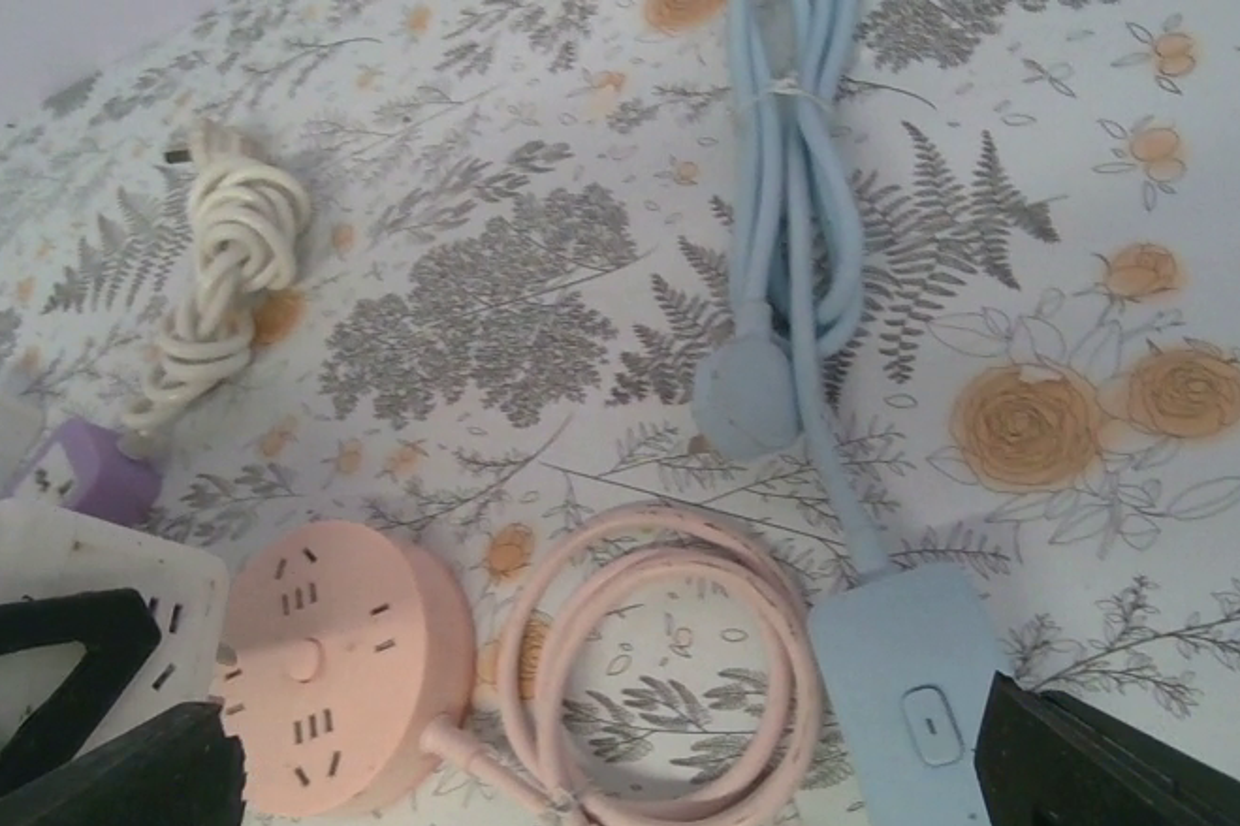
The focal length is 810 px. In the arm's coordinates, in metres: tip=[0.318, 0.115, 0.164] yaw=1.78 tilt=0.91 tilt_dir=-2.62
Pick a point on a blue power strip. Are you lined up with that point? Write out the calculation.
Blue power strip: at (921, 755)
Spot straight below the gripper: (835, 779)
Gap right in the image ≈ 0.026 m
Gap up in the image ≈ 0.005 m
Image right, in the arm's axes = (cos(yaw), sin(yaw)) = (cos(1.78), sin(1.78)) = (-0.208, 0.978)
Image up, in the arm's axes = (-sin(yaw), cos(yaw)) = (-0.978, -0.208)
Move = gap right × image right + gap up × image up = 0.026 × (-0.208, 0.978) + 0.005 × (-0.978, -0.208) = (-0.010, 0.024) m
Goal = tip + move = (0.318, 0.115) + (-0.010, 0.024) = (0.308, 0.139) m
Length of the move = √((-0.010)² + 0.024²) = 0.026 m
Lined up (within 0.02 m)? 0.026 ≥ 0.02, so no
